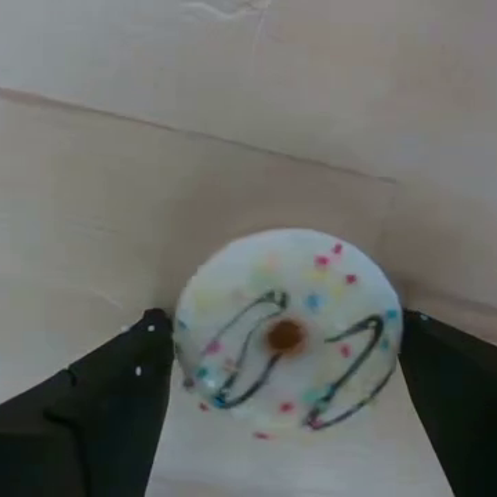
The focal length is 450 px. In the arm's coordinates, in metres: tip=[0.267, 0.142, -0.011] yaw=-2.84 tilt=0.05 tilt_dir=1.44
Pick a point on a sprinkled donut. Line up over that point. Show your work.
Sprinkled donut: at (286, 336)
Spot straight below the gripper: (283, 328)
Gap right in the image ≈ 0.000 m
Gap up in the image ≈ 0.007 m
Image right, in the arm's axes = (cos(yaw), sin(yaw)) = (cos(-2.84), sin(-2.84)) = (-0.955, -0.297)
Image up, in the arm's axes = (-sin(yaw), cos(yaw)) = (0.297, -0.955)
Move = gap right × image right + gap up × image up = 0.000 × (-0.955, -0.297) + 0.007 × (0.297, -0.955) = (0.002, -0.007) m
New position = tip + move = (0.267, 0.142) + (0.002, -0.007) = (0.269, 0.135) m
Length of the move = √(0.002² + (-0.007)²) = 0.007 m
Lined up already (within 0.02 m)? 0.007 < 0.02, so yes
